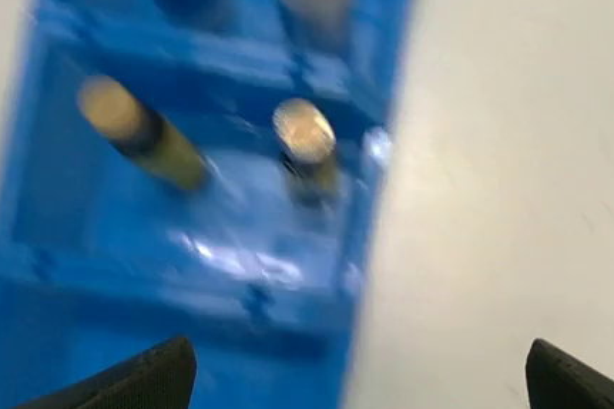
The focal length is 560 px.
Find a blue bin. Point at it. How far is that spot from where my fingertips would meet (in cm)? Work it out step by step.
Where the fingertips would meet: at (358, 351), depth ≈ 14.9 cm
Blue bin: at (107, 262), depth ≈ 34.3 cm
Forward = object depth - fingertip depth = 34.3 - 14.9 = 19.4 cm
Right of the fingertips ≈ -16.4 cm
Down from the fingertips ≈ -3.3 cm
Total distance = sqrt(forward^2 + right^2 + down^2) = sqrt(19.4^2 + (-16.4)^2 + (-3.3)^2) = 25.6 cm
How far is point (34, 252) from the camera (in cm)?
34.0
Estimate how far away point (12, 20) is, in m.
0.444
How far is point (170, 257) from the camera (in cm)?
45.1
